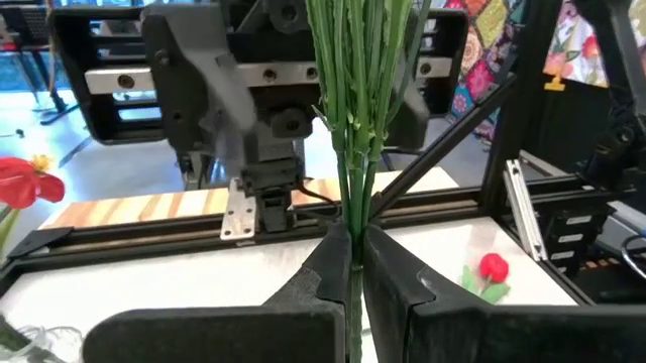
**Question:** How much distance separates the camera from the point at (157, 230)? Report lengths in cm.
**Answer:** 51.8

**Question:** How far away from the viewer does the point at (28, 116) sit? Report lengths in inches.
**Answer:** 140.4

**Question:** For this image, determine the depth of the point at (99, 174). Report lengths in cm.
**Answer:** 255.0

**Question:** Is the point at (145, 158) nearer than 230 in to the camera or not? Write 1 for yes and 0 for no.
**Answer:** 1

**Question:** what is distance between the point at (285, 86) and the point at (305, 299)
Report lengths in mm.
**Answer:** 125

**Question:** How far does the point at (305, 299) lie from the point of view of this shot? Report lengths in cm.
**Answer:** 6.0

